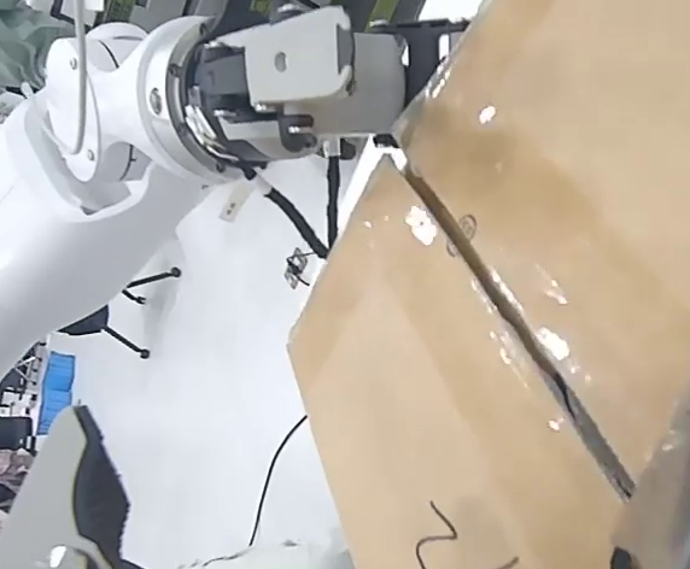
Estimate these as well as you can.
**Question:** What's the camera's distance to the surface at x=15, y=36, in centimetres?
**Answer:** About 202.3 cm.

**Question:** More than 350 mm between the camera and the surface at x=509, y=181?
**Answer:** no

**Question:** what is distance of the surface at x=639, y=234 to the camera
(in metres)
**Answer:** Estimated at 0.138 m.

